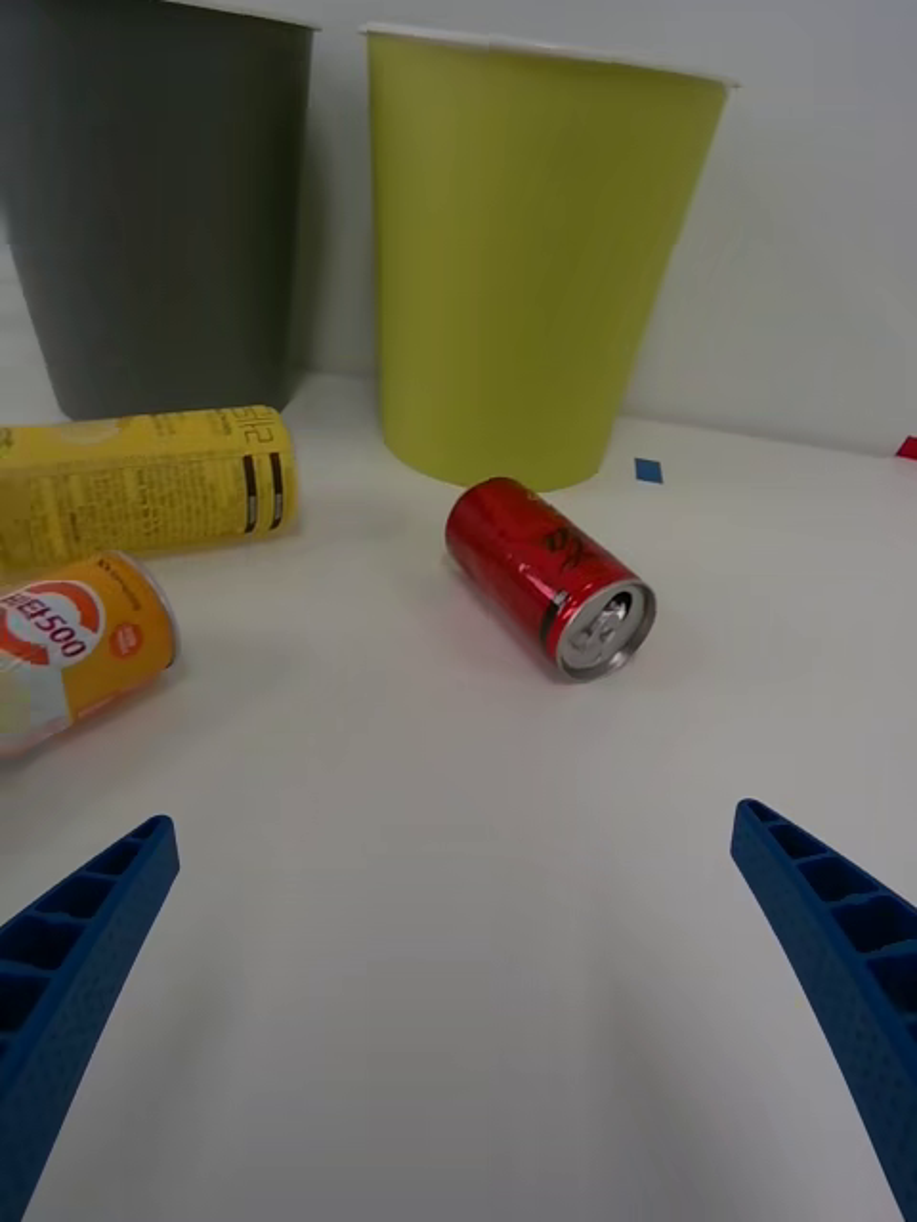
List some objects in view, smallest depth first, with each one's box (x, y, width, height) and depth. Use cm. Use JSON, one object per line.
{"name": "orange beverage can", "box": [0, 552, 180, 206], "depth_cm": 25.4}
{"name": "red soda can", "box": [445, 477, 210, 203], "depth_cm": 31.0}
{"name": "yellow can", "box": [0, 407, 296, 168], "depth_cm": 32.7}
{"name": "yellow-green trash bin", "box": [365, 25, 365, 464], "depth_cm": 36.9}
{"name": "dark gray trash bin", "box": [0, 0, 311, 418], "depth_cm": 38.0}

